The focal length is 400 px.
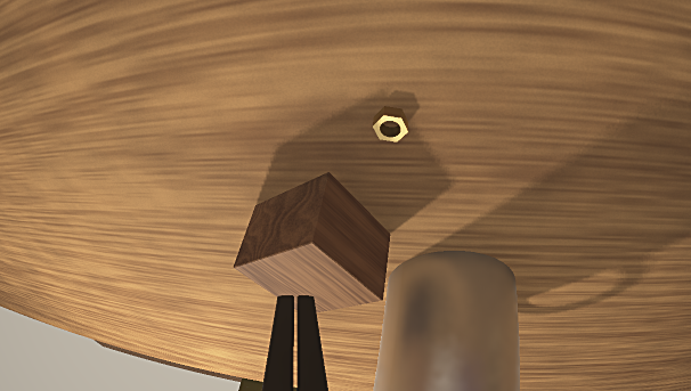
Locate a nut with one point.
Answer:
[388, 130]

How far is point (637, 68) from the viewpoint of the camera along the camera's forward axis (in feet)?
0.414

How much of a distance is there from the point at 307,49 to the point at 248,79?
3.1 cm

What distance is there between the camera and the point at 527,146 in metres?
0.166

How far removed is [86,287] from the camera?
1.312 feet

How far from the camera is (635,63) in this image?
0.125m

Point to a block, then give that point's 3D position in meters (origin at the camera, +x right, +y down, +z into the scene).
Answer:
[316, 246], at (-0.012, 0.022, 0.171)

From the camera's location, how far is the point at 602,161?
163 mm

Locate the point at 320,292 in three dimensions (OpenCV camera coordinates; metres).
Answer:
(-0.012, 0.050, 0.202)

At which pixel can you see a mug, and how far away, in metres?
(448, 355), 0.189 metres

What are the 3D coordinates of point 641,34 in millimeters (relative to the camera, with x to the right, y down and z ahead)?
(113, -60, 116)

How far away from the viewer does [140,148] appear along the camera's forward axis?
20.3 cm

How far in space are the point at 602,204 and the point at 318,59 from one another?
0.523 feet

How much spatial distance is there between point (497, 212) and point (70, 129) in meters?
0.247

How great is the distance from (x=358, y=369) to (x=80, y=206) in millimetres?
336

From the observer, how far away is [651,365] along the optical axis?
1.122ft

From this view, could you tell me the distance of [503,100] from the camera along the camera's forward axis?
0.498 ft
